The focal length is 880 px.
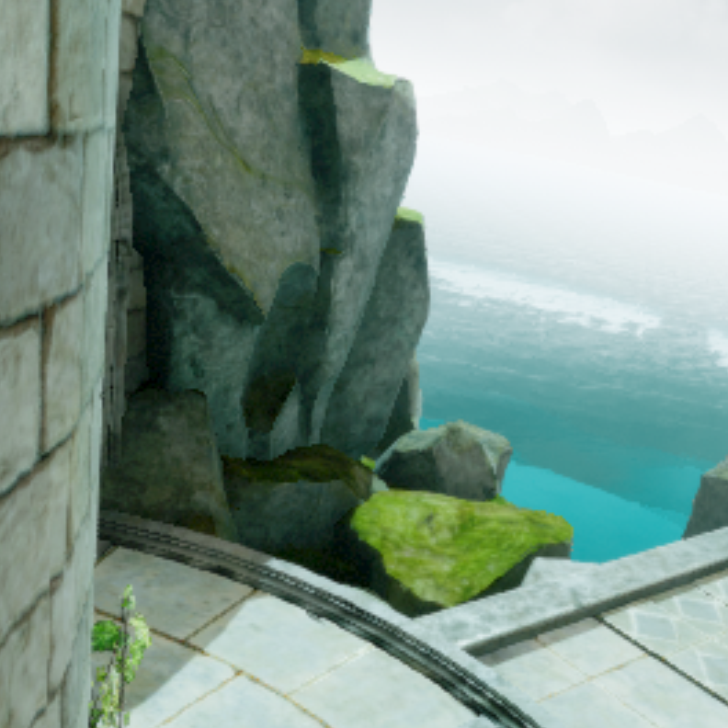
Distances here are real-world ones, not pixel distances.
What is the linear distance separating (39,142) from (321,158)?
9.89 m

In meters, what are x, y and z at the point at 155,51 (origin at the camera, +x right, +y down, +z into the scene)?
(-1.98, -3.00, 9.51)

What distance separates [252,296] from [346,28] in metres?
4.16

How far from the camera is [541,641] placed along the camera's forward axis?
9261mm

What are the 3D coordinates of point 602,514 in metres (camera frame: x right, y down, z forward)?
(8.61, 5.46, 30.42)

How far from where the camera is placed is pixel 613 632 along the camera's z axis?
964 centimetres

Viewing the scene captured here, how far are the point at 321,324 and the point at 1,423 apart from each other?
33.7 feet

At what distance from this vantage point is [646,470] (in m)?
41.3

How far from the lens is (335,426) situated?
563 inches

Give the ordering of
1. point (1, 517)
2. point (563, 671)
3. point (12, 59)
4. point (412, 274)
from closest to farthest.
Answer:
point (12, 59)
point (1, 517)
point (563, 671)
point (412, 274)

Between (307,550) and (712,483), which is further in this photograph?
(712,483)

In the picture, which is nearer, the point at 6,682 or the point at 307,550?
the point at 6,682

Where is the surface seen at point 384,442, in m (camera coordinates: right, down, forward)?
(0.49, 1.66, 17.70)

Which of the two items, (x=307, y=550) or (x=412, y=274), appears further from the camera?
(x=412, y=274)

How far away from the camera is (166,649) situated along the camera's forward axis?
8.13m

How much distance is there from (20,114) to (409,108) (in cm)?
1119

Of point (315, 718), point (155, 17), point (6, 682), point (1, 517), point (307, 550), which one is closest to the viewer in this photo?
point (1, 517)

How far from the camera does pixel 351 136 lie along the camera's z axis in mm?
11700

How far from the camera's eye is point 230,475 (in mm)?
11300

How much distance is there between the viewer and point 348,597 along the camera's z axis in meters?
9.11

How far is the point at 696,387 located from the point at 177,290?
74567 millimetres

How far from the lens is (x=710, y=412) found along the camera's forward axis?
240ft

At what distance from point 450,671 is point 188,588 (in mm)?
2904
